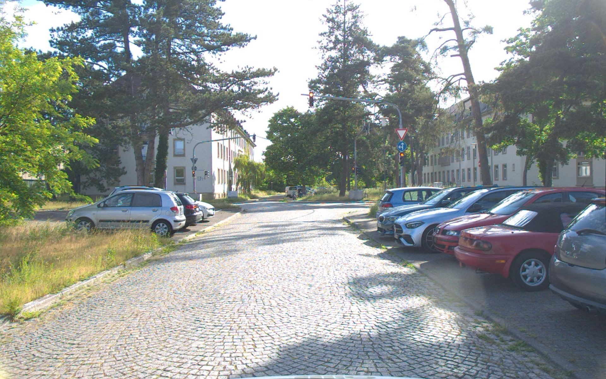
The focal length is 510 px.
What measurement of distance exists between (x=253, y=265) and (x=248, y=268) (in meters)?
0.46

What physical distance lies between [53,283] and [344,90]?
51225 mm

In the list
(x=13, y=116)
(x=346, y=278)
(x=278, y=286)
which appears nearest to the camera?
(x=278, y=286)

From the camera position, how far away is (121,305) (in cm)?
704

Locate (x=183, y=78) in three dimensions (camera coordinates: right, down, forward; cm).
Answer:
(-973, -803, 3985)

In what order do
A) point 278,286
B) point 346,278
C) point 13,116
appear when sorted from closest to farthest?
point 278,286
point 346,278
point 13,116

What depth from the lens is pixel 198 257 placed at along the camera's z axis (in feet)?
38.9

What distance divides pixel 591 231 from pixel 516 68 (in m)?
15.3

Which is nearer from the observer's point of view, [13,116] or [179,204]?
[13,116]

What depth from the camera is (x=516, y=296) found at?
7.36m

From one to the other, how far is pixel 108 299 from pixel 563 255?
628 centimetres

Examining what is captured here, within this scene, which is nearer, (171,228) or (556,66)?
(171,228)

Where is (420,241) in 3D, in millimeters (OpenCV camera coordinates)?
(2683, 1251, 12103)

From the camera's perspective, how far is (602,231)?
5.47 metres

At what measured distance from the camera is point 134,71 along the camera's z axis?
107ft

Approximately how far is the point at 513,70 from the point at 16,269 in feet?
56.4

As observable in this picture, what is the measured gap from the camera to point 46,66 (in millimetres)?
17301

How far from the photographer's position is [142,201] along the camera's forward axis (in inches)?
654

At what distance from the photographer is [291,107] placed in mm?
75411

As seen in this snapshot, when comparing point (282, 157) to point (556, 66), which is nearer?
point (556, 66)

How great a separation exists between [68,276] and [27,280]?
2.24ft

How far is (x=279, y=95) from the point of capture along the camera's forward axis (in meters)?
36.3

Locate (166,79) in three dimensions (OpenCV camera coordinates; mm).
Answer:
(-10379, -7497, 37416)
